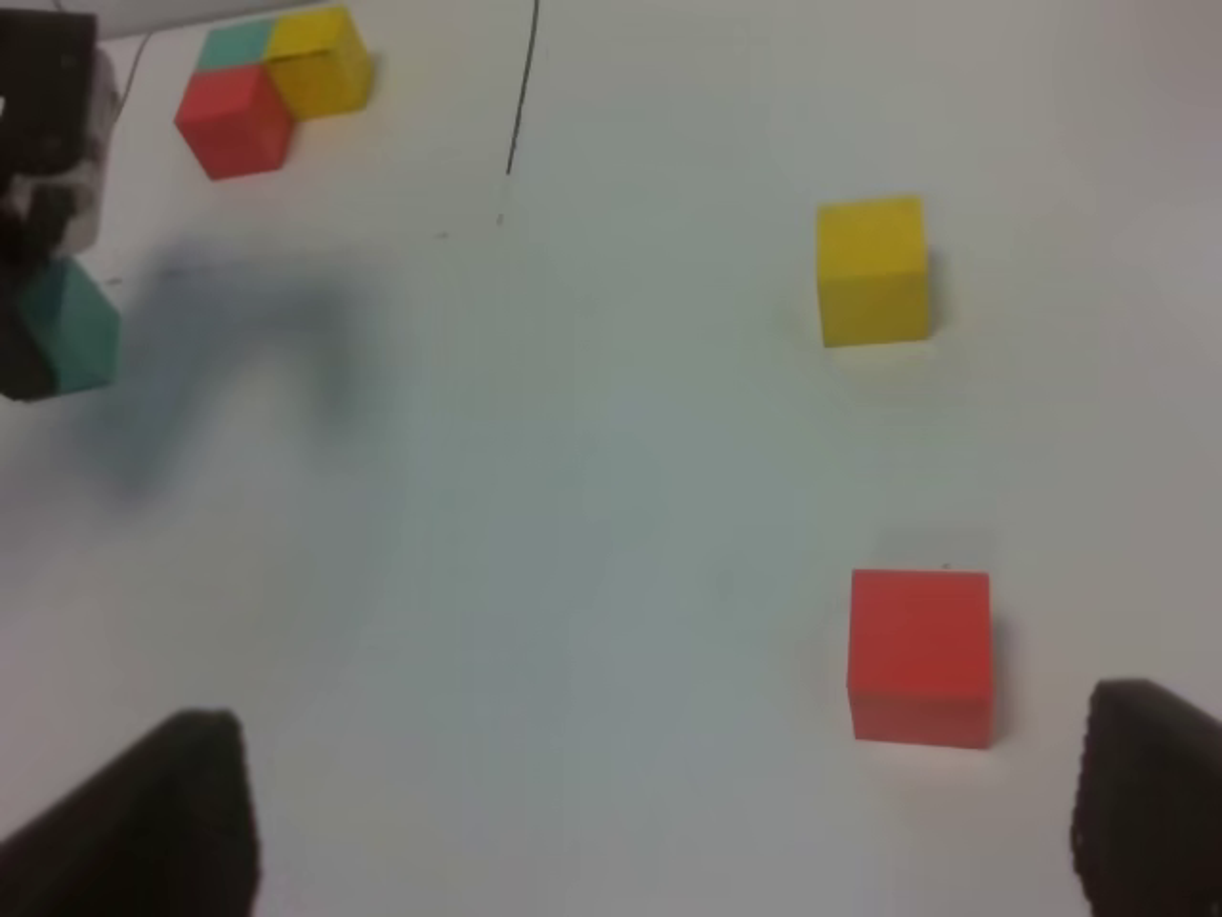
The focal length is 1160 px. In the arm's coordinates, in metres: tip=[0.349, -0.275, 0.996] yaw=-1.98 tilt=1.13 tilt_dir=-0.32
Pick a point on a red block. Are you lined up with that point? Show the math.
Red block: pixel (921, 652)
Spot straight below the gripper: below the image
Offset right in the image ≈ 0.056 m
Offset up in the image ≈ 0.110 m
Image right, in the arm's axes = (cos(yaw), sin(yaw)) = (cos(-1.98), sin(-1.98)) = (-0.398, -0.917)
Image up, in the arm's axes = (-sin(yaw), cos(yaw)) = (0.917, -0.398)
Move = offset right × image right + offset up × image up = 0.056 × (-0.398, -0.917) + 0.110 × (0.917, -0.398) = (0.079, -0.095) m
Target = tip + move = (0.349, -0.275) + (0.079, -0.095) = (0.428, -0.370) m
Distance to move = √(0.079² + (-0.095)²) = 0.124 m
Lined up (within 0.02 m)? 0.124 ≥ 0.02, so no
